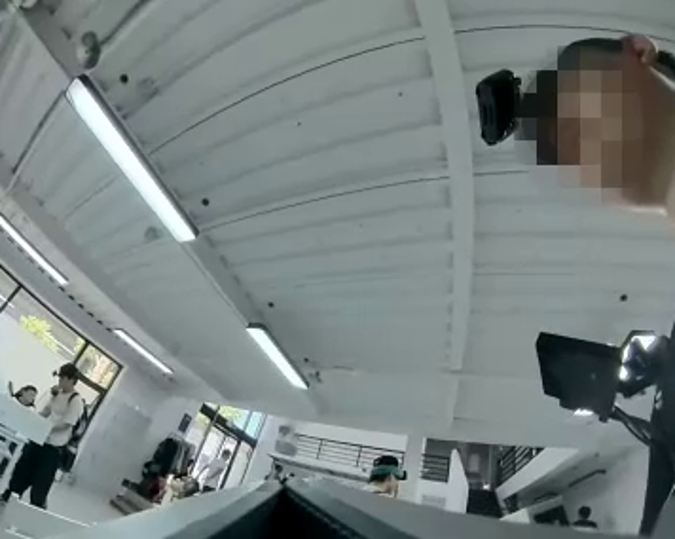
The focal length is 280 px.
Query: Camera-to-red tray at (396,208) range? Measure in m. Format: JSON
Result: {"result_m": null}
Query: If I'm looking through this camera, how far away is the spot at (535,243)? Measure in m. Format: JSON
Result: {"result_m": 1.78}
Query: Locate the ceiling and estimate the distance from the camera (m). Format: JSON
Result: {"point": [289, 73], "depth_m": 1.49}
